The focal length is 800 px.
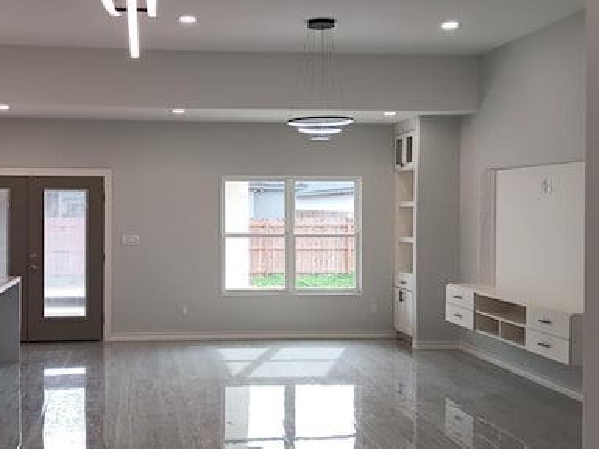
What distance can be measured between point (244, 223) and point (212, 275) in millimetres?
746

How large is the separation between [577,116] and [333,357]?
3349 mm

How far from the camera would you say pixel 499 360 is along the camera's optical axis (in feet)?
26.8

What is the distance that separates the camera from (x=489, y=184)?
331 inches

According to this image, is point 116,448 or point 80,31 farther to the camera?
point 80,31

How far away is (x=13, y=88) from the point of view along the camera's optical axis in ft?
24.9

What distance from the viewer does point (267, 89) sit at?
8.13 meters

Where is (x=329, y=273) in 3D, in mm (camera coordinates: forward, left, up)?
(9794, -365, -598)

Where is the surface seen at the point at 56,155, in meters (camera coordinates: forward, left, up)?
(8.95, 2.77, 0.80)

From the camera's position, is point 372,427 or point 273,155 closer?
point 372,427

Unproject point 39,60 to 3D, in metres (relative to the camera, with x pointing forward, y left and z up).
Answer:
(7.63, 2.54, 1.61)

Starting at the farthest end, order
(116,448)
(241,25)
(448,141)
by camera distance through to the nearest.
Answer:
(448,141) > (241,25) > (116,448)

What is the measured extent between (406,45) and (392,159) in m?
2.02

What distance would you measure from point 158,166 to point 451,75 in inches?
134

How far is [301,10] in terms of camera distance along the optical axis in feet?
21.2

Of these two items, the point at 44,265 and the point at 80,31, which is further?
the point at 44,265

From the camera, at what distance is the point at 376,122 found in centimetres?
950

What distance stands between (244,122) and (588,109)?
6660 mm

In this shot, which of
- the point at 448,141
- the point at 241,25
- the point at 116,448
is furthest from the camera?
the point at 448,141

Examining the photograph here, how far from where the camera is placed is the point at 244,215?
31.6 feet

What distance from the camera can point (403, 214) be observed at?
9764mm

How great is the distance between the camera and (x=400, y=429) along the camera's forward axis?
5.57 metres

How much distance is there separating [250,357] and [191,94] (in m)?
2.75
